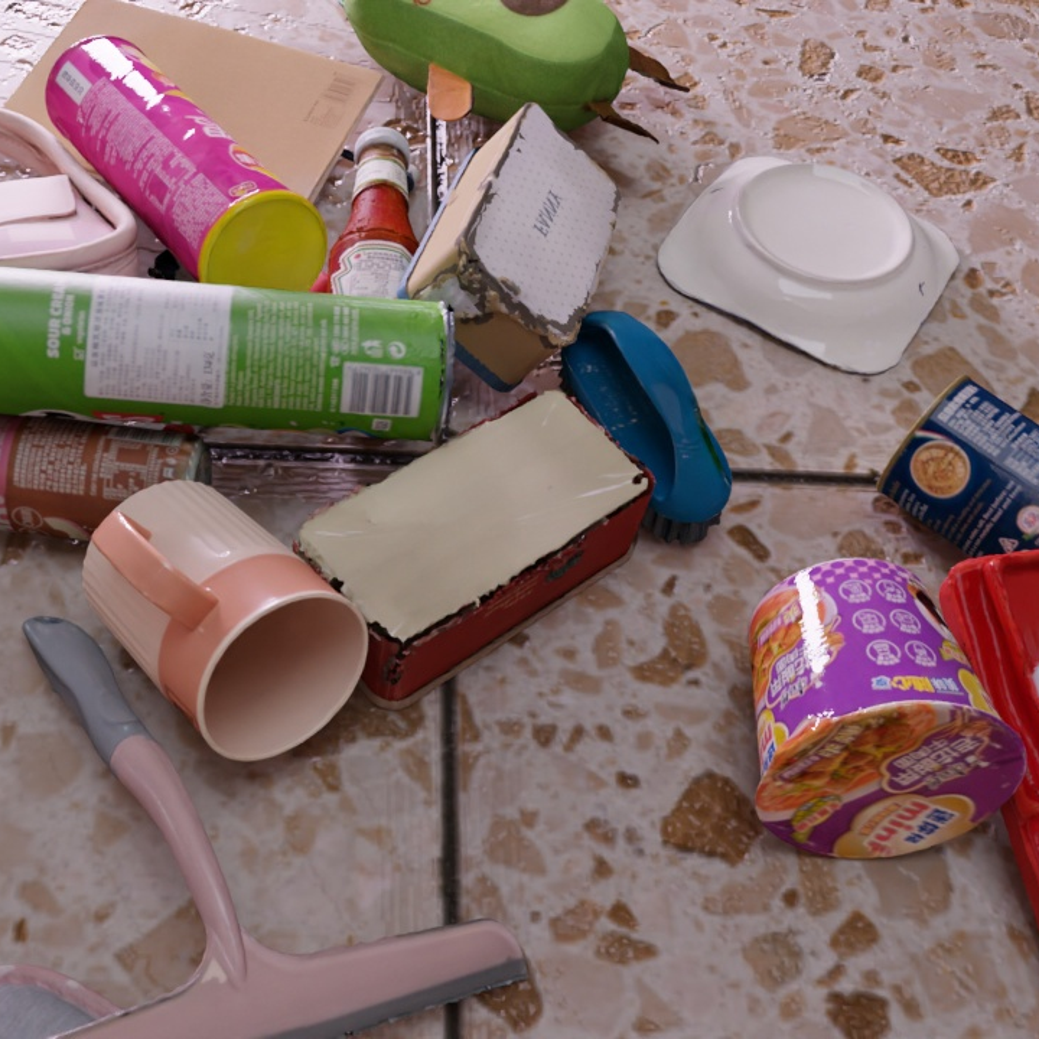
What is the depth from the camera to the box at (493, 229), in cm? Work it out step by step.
Edge pixels: (615, 191), (455, 351)
Physical size across the line of sight ≈ 12.7 cm
Apparent size = sqrt((615 - 455)^2 + (351 - 191)^2) = 226 px
Focal length ≈ 1320 px
Depth = focal length * physical size / apparent size = 1320 * 12.7 / 226 = 74.2 cm
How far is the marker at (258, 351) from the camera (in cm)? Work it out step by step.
Edge pixels: (189, 423), (334, 423)
Physical size across the line of sight ≈ 7.9 cm
Apparent size = 334 - 189 = 145 px
Depth = focal length * physical size / apparent size = 1320 * 7.9 / 145 = 71.9 cm
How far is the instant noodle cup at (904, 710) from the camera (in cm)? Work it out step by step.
Edge pixels: (872, 558), (872, 860)
Physical size across the line of sight ≈ 13.3 cm
Apparent size = 860 - 558 = 302 px
Depth = focal length * physical size / apparent size = 1320 * 13.3 / 302 = 58.1 cm
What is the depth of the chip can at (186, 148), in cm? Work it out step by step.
Edge pixels: (55, 62), (309, 288)
Physical size across the line of sight ≈ 18.6 cm
Apparent size = sqrt((309 - 55)^2 + (288 - 62)^2) = 340 px
Depth = focal length * physical size / apparent size = 1320 * 18.6 / 340 = 72.2 cm
